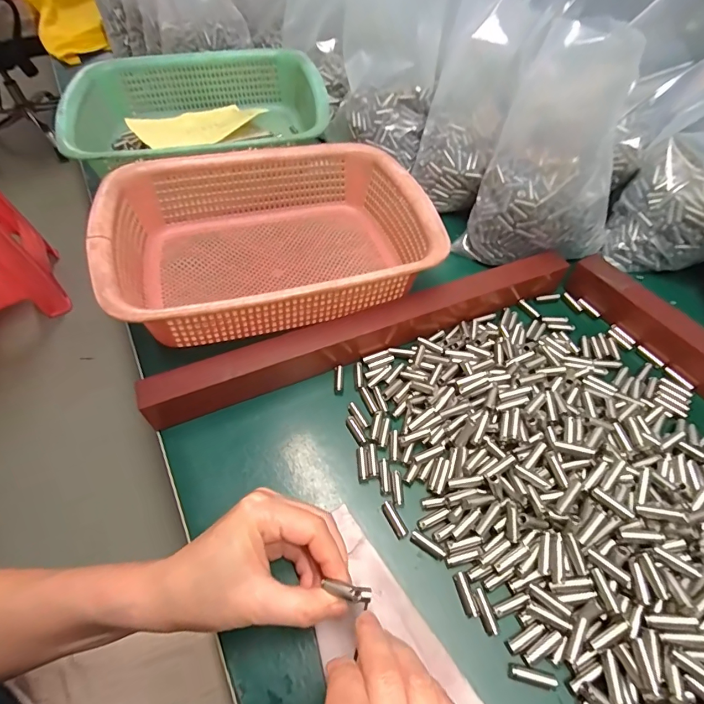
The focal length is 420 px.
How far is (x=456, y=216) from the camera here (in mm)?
516

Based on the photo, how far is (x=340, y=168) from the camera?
0.478m

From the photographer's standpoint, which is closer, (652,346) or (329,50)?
(652,346)

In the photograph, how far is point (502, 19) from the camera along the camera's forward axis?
40.5 cm

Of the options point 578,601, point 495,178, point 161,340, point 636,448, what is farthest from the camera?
point 495,178

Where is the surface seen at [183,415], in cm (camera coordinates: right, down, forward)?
(-13.3, 4.9, 33.9)

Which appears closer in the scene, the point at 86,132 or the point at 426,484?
the point at 426,484

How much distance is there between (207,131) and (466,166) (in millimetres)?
341

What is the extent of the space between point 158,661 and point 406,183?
0.477 metres

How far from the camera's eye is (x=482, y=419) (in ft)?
1.045

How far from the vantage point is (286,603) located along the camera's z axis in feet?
0.768

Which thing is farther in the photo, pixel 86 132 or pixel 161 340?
pixel 86 132

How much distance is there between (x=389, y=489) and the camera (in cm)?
31.3

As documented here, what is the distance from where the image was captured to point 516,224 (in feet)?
1.308

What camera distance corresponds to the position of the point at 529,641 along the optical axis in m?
0.258

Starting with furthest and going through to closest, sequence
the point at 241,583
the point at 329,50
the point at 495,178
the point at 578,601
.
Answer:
the point at 329,50 > the point at 495,178 > the point at 578,601 > the point at 241,583

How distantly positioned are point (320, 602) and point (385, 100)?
0.505 m

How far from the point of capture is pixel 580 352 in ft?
1.253

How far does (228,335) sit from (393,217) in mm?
218

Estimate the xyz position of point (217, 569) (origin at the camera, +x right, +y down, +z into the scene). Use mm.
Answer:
(-72, 117, 235)

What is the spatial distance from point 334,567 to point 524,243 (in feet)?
1.122

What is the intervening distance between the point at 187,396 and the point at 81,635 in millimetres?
150

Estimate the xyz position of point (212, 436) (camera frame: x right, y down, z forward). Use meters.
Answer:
(-0.108, 0.065, 0.334)
